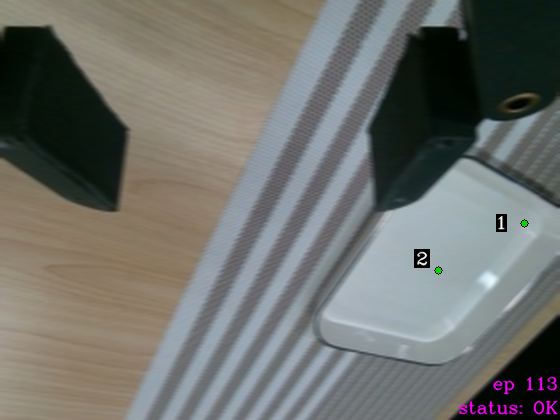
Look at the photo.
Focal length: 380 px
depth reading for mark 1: 269 millimeters
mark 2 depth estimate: 272 millimeters
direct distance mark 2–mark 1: 69 millimeters
